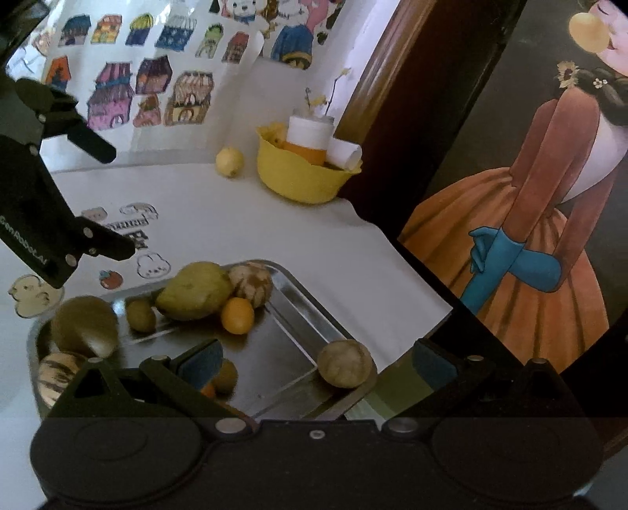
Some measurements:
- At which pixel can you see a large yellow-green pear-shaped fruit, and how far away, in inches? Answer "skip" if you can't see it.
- 194,290, 9.5 in
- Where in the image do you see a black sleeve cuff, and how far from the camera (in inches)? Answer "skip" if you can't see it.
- skip
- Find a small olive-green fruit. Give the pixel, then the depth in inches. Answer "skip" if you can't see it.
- 140,314, 8.8 in
